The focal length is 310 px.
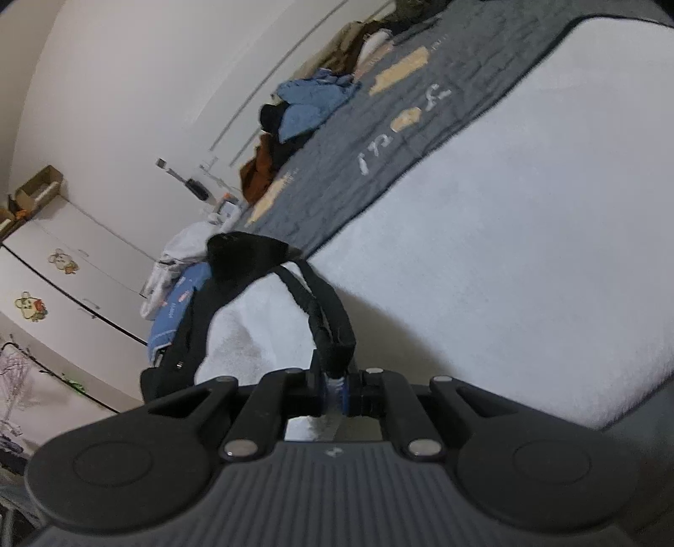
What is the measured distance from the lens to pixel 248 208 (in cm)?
107.6

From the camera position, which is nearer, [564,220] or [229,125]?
[564,220]

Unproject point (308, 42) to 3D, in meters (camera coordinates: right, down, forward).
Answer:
(-0.136, -1.250, 1.272)

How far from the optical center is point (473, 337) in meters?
0.15

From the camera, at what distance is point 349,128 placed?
2.189ft

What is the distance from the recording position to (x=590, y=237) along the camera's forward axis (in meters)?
0.12

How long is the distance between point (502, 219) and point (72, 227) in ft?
8.87

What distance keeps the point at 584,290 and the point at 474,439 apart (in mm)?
107

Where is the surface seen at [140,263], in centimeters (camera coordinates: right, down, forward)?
(-154.9, -16.1, 216.8)

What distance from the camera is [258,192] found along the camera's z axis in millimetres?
1031

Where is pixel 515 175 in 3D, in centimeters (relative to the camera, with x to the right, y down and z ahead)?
(12.1, -7.2, 17.7)

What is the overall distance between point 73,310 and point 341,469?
7.266 feet

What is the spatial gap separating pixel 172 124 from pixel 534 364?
82.62 inches

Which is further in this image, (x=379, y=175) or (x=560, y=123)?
(x=379, y=175)

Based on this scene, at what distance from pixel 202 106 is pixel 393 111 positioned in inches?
60.19

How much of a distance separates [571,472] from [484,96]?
0.41 meters

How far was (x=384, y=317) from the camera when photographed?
0.21 m

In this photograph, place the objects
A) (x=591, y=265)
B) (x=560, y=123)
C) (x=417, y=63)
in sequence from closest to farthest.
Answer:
(x=591, y=265)
(x=560, y=123)
(x=417, y=63)

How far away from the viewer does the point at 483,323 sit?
5.90 inches

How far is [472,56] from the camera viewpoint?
389 millimetres

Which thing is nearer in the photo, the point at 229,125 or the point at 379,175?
the point at 379,175

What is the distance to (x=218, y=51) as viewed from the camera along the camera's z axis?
1.30 metres

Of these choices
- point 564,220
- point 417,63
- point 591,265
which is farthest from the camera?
point 417,63
